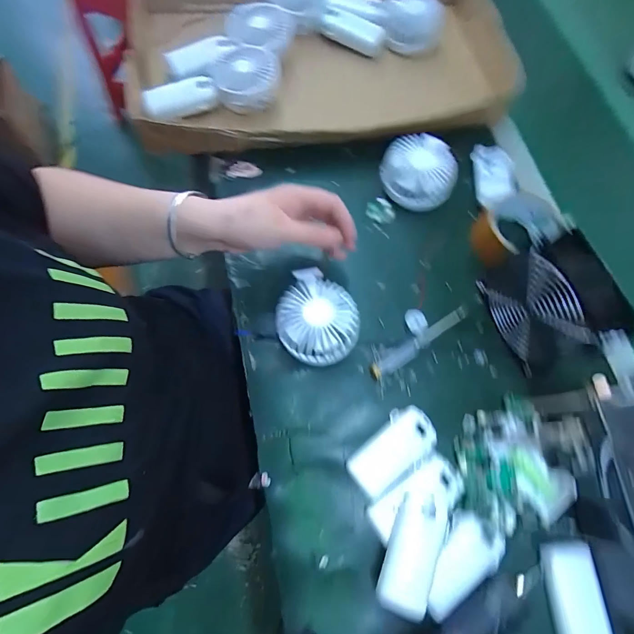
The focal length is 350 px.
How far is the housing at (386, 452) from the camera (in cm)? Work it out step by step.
Edges: (355, 482), (429, 418)
Real size ≈ 9.9 cm
Size in the image = √((429 − 355)² + (482 − 418)²) = 98 px
Depth = focal length × real size / size in the image = 350 × 9.9 / 98 = 35.4 cm
